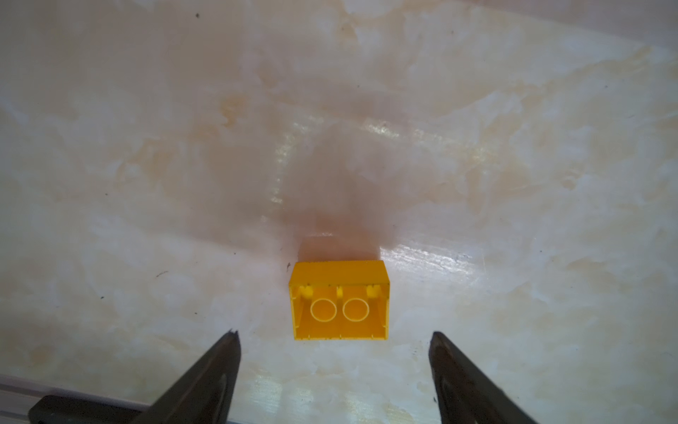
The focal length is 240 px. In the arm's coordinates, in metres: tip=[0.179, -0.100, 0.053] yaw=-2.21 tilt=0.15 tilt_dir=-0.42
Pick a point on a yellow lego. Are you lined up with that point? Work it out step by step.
Yellow lego: pixel (339, 306)
Where the gripper would land: (334, 302)
Gap right in the picture ≈ 0.003 m
Gap up in the picture ≈ -0.002 m
Picture right, in the arm's axes = (cos(yaw), sin(yaw)) = (cos(-2.21), sin(-2.21)) = (-0.597, -0.803)
Picture up, in the arm's axes = (-sin(yaw), cos(yaw)) = (0.803, -0.597)
Move = gap right × picture right + gap up × picture up = 0.003 × (-0.597, -0.803) + (-0.002) × (0.803, -0.597) = (-0.003, -0.001) m
Target = tip + move = (0.179, -0.100) + (-0.003, -0.001) = (0.176, -0.101) m
Length of the move = √((-0.003)² + (-0.001)²) = 0.003 m
Lined up (within 0.02 m)? 0.003 < 0.02, so yes
